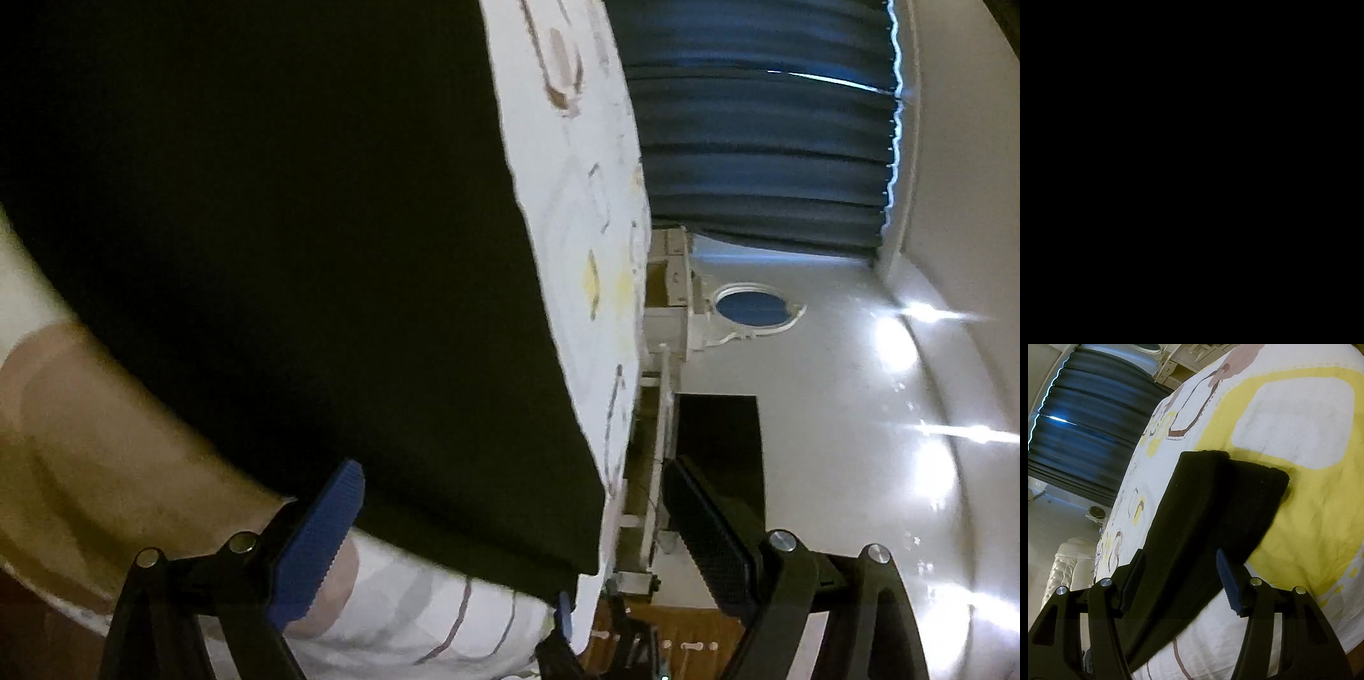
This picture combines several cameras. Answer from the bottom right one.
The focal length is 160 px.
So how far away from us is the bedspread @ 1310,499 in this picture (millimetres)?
about 84 mm
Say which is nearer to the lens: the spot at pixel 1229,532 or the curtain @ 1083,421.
the spot at pixel 1229,532
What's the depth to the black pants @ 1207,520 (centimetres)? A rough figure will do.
about 14 cm
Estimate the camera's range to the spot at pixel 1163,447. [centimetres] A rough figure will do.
about 42 cm
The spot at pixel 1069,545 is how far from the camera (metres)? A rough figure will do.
about 1.55 m
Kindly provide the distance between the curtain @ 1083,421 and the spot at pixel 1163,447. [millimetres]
about 2917 mm
